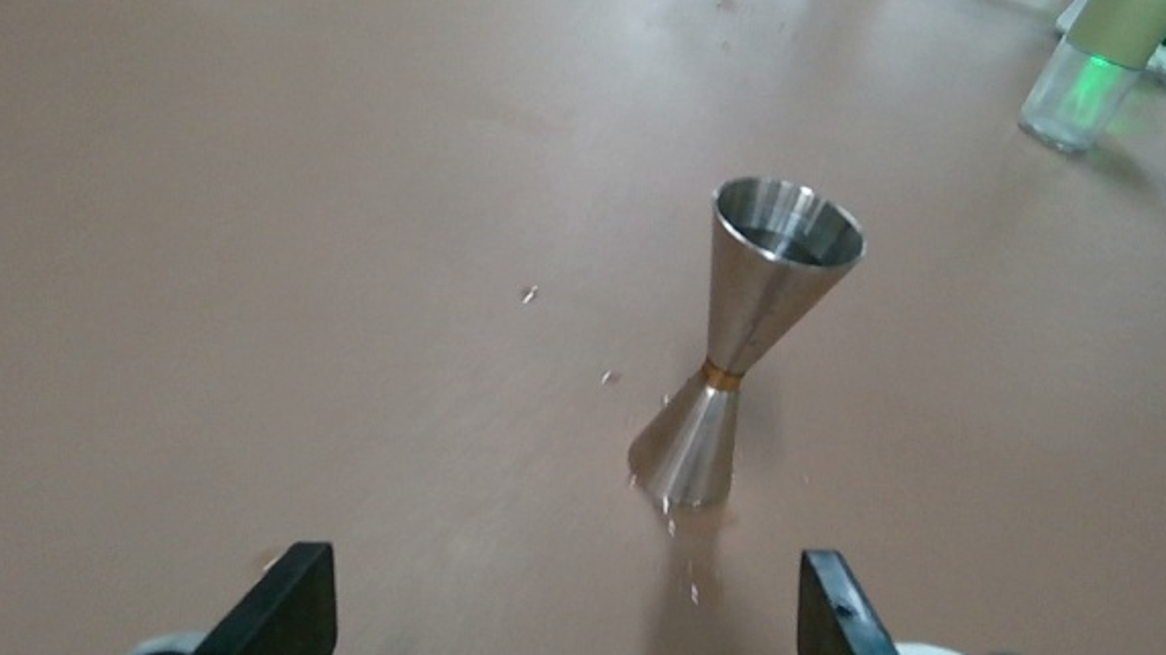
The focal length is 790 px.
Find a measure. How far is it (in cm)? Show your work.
Pixel: (743, 352)
Edge pixels: (641, 486), (810, 187)
Size in pixels = √((810 - 641)² + (486 - 187)²) = 343 px
Real size ≈ 12.8 cm
Depth = focal length × real size / size in pixels = 790 × 12.8 / 343 = 29.5 cm
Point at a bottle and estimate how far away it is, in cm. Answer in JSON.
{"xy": [1140, 7], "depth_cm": 65.5}
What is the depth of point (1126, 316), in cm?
49.9
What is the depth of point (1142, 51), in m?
0.672
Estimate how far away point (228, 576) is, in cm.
23.2
